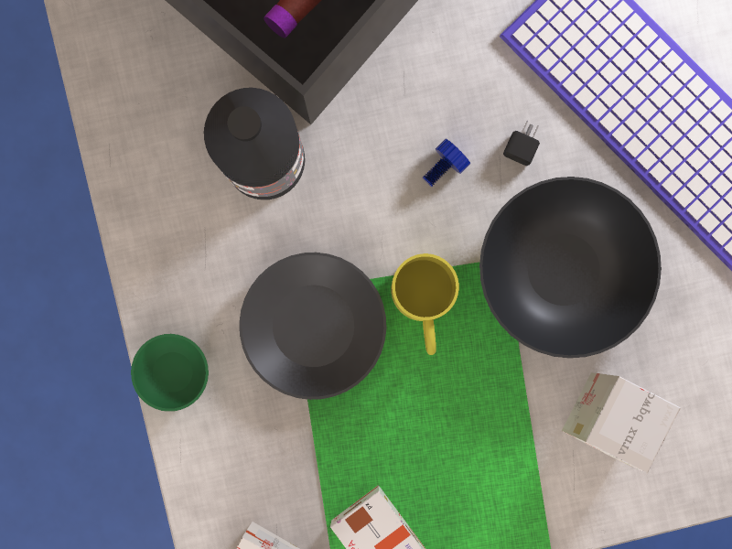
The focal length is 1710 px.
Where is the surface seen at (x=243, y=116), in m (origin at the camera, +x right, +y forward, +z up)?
(-0.111, 1.550, 0.143)

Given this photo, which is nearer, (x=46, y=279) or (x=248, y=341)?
(x=248, y=341)

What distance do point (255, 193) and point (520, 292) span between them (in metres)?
0.306

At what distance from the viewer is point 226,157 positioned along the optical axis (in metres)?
1.606

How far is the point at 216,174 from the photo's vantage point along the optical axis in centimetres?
186.0

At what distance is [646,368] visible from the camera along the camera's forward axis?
1851 mm

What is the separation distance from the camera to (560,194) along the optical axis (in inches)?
71.73

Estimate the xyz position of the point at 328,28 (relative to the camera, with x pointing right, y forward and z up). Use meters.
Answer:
(-0.041, 1.863, 0.267)

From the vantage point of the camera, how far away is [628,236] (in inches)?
71.93

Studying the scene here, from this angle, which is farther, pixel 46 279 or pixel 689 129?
pixel 46 279

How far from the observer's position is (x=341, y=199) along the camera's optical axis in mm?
1859

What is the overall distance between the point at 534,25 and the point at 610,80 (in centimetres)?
10.1

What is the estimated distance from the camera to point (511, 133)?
1.861 m

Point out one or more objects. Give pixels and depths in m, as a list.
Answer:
- plate (312,326): 1.847 m
- box (621,420): 1.642 m

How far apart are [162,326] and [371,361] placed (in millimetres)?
231

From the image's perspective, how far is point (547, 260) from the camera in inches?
72.81

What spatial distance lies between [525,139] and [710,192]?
0.208m
